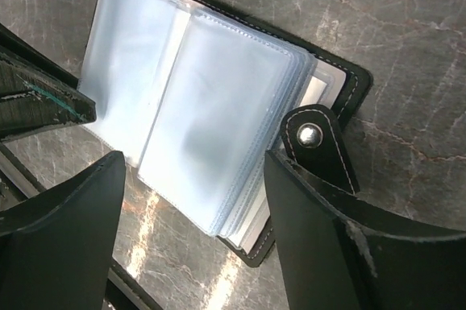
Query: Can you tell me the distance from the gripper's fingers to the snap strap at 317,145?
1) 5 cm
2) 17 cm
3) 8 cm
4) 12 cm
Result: 1
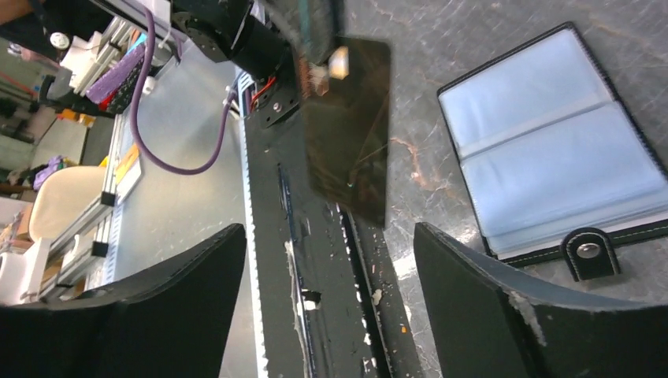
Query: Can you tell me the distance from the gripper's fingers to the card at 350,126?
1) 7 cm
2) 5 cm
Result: 2
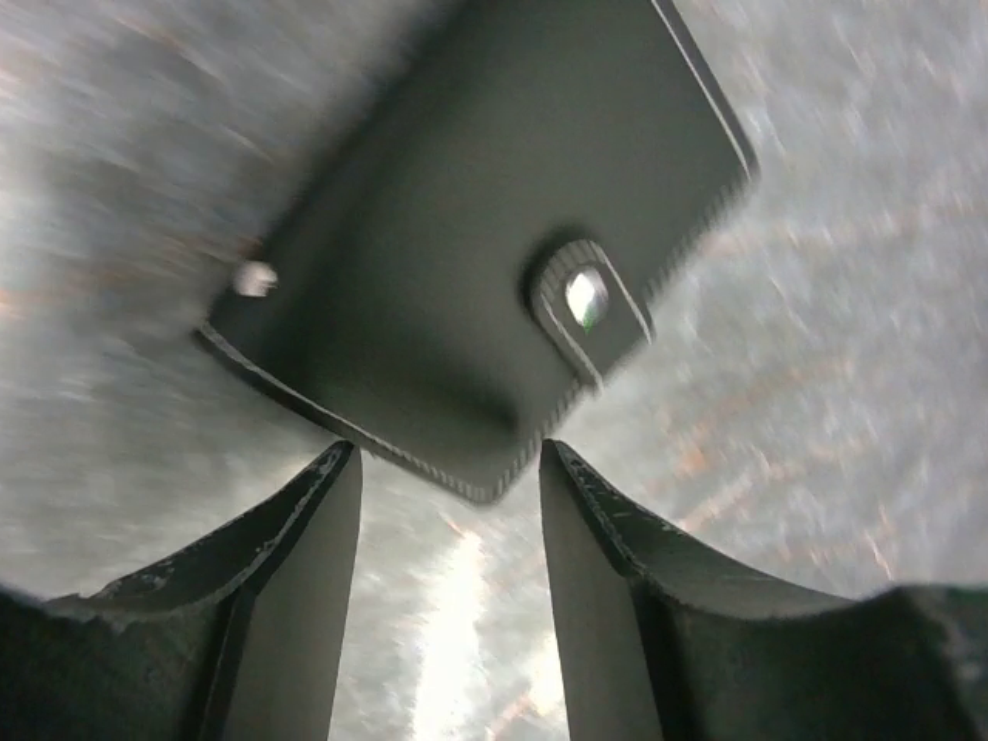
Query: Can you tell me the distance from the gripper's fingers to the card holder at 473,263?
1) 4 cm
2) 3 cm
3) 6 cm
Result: 1
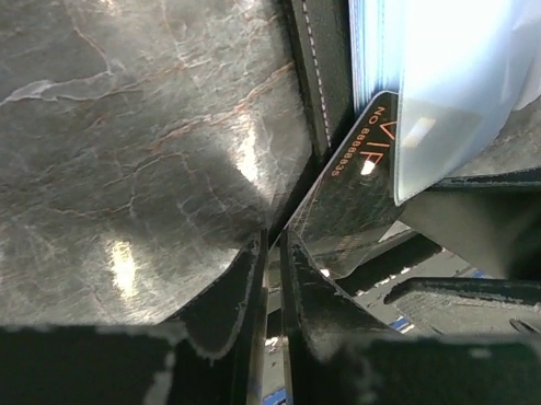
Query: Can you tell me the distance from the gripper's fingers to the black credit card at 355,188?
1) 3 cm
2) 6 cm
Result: 1
